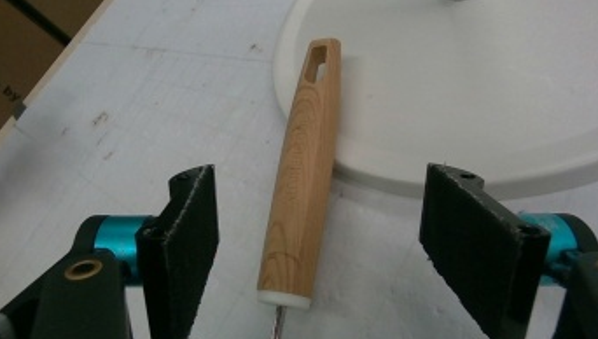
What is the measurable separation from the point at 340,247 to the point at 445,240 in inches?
2.79

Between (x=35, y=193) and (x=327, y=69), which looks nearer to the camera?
(x=327, y=69)

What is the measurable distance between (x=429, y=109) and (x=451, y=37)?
0.04 m

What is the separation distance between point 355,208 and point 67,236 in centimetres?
21.0

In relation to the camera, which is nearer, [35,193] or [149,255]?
[149,255]

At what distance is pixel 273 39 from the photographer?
255mm

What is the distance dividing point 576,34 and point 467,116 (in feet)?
0.15

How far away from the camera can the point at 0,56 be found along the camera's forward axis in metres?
1.58

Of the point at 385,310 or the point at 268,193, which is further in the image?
the point at 268,193

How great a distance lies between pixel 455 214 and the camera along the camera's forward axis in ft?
0.28

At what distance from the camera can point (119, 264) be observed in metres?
0.07

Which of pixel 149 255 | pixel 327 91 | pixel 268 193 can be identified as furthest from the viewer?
pixel 268 193

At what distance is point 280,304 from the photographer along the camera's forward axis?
13.4 cm

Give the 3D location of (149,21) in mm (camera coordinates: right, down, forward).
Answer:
(-149, -147, 374)

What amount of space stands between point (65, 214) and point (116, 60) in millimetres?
170

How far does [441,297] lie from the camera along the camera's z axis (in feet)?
0.43

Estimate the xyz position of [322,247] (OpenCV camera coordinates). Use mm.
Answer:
(10, 33, 161)

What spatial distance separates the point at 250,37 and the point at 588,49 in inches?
7.68

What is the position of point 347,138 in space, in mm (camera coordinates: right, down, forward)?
(21, -13, 168)

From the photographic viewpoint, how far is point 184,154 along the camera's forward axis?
9.40 inches

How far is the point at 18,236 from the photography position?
0.29m

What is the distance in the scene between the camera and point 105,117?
317 millimetres

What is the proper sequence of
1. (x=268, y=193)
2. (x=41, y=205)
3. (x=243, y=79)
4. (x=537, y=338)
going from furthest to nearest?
1. (x=41, y=205)
2. (x=243, y=79)
3. (x=268, y=193)
4. (x=537, y=338)
